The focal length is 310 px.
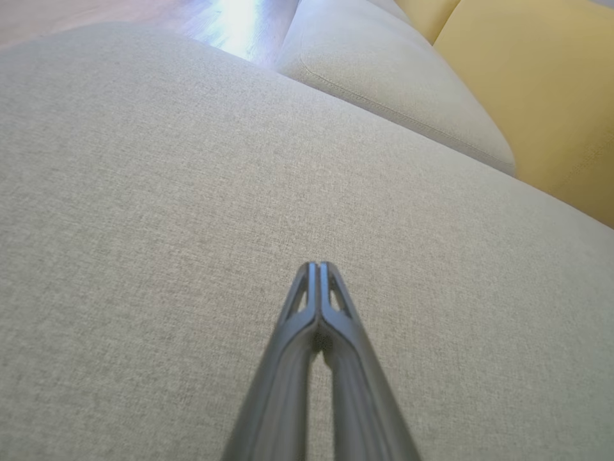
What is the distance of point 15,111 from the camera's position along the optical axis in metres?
0.202

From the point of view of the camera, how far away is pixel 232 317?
0.520ft

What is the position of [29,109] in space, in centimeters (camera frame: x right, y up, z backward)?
(-18.4, 8.0, -20.7)

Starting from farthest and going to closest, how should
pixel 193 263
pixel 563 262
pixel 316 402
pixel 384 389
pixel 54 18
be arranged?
1. pixel 54 18
2. pixel 563 262
3. pixel 193 263
4. pixel 316 402
5. pixel 384 389

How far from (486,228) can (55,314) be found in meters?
0.327

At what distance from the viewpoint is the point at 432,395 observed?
0.169m

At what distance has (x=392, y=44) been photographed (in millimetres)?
833

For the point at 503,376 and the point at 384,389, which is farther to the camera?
the point at 503,376

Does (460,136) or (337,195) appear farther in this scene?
(460,136)

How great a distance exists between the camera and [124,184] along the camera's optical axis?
18.8 centimetres

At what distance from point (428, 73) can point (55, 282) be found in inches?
33.67

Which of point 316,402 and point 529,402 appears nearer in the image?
point 316,402

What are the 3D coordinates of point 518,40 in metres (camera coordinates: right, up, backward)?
(0.609, 0.549, -0.879)

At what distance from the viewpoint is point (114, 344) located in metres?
0.135

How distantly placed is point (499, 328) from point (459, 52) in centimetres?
129.5

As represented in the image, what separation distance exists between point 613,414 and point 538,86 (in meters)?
0.813

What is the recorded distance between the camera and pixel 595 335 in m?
0.250

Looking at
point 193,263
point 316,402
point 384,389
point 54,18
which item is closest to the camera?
point 384,389

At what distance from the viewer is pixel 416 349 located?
183 mm

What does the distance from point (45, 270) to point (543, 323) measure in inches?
12.87

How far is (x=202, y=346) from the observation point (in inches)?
5.76

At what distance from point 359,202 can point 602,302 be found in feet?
0.882

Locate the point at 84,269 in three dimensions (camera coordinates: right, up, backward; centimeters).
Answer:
(-10.7, -1.9, -15.0)
